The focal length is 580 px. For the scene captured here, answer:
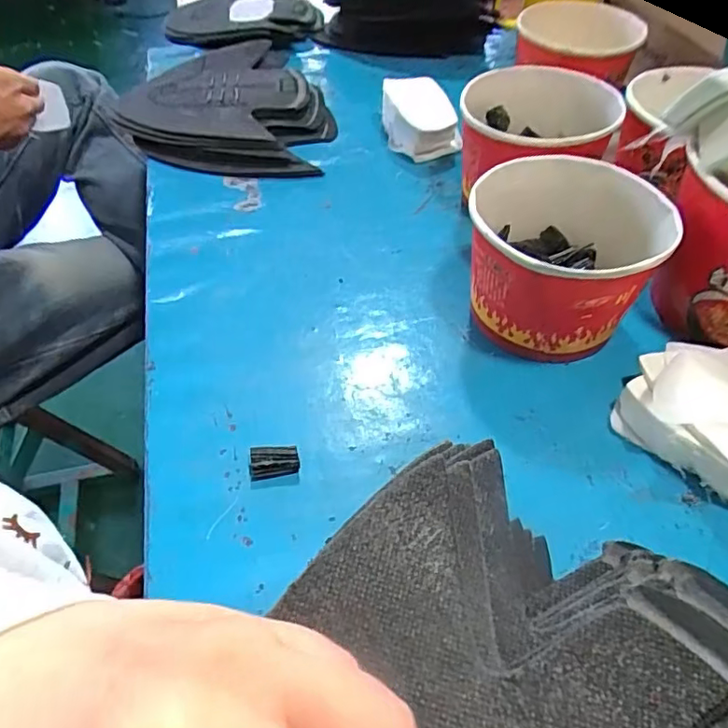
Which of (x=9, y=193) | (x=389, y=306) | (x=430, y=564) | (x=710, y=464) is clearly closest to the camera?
(x=430, y=564)

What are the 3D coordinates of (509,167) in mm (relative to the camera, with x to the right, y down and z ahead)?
(97, -132, 389)

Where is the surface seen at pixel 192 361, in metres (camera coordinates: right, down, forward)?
(-0.108, -0.001, 0.368)

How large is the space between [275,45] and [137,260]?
0.975ft

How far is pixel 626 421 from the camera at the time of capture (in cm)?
34.1

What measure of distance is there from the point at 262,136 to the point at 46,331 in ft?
1.053

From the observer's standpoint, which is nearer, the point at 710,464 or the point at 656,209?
the point at 710,464

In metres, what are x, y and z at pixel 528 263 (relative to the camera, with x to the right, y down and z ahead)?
(0.091, -0.055, 0.319)

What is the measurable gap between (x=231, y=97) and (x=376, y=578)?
1.711 ft

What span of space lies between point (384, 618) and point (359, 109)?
55.6 centimetres

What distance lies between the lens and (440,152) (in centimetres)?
55.0

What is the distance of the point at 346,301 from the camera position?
1.339ft

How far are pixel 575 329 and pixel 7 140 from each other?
0.512 meters

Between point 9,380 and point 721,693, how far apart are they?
646 mm

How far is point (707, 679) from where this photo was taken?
0.146m

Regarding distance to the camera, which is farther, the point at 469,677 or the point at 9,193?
the point at 9,193

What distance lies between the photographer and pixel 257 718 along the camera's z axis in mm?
106

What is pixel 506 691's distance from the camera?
0.151 metres

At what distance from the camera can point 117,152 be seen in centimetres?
72.4

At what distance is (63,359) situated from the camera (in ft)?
2.125

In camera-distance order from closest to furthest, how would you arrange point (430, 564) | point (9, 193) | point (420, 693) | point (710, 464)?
1. point (420, 693)
2. point (430, 564)
3. point (710, 464)
4. point (9, 193)

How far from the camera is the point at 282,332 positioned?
388 mm

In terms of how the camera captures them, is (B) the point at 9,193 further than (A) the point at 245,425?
Yes
